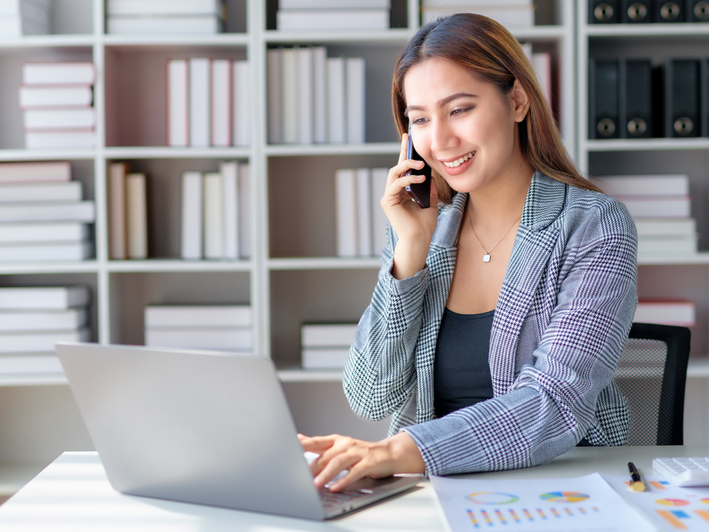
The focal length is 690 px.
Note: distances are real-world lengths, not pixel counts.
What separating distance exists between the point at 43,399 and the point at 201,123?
1.20 meters

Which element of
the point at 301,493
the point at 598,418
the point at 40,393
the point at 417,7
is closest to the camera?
the point at 301,493

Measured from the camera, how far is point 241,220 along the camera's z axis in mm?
2278

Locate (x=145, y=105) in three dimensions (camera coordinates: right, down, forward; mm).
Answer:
(-750, -577, 2477)

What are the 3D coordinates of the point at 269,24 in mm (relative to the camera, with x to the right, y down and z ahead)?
(-293, -834, 2377)

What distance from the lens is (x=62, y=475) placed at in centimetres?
94

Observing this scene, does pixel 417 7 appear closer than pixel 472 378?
No

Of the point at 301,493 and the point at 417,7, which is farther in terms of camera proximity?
the point at 417,7

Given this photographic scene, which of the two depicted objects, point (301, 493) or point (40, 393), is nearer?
point (301, 493)

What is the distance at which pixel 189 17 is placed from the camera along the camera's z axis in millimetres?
2208

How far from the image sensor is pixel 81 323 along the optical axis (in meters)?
2.32

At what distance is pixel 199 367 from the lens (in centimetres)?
70

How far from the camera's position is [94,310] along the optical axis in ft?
8.18

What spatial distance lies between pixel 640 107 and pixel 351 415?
1.45 m

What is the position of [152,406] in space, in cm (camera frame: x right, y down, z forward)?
(-22, 15, 75)

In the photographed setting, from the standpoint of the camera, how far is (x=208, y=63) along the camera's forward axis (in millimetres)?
2219

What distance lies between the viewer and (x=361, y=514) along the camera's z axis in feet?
2.53

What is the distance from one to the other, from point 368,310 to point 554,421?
1.47 feet

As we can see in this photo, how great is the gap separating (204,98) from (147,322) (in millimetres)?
756

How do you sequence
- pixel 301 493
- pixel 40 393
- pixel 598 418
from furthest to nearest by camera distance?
pixel 40 393 → pixel 598 418 → pixel 301 493

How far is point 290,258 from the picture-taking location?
7.69 ft

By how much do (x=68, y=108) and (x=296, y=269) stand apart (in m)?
0.93

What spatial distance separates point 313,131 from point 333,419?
1062 mm
